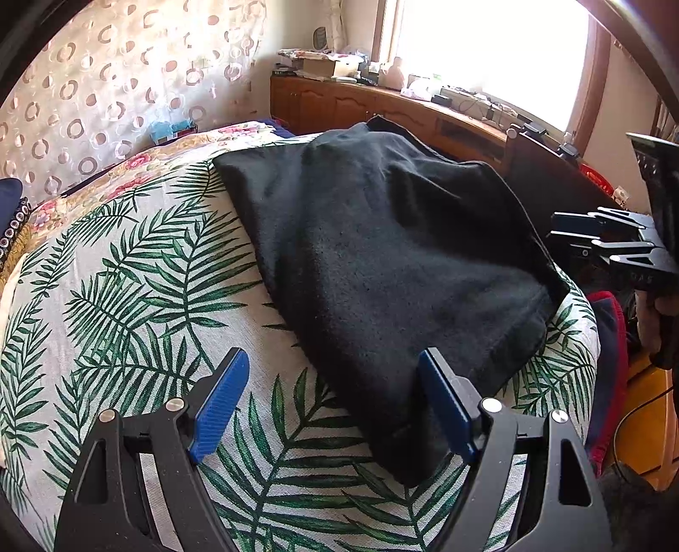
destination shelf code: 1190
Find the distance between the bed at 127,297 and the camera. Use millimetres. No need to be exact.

About 151 millimeters

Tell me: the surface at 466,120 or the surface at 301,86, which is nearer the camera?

The surface at 466,120

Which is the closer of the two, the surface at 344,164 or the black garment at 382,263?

The black garment at 382,263

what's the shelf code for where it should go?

the shelf code is 1190.

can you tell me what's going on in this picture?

a gripper is reaching over a bed with a leaf-print sheet and a dark piece of cloth spread on it, with a cluttered wooden counter by a bright window behind.

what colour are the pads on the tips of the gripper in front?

they're blue.

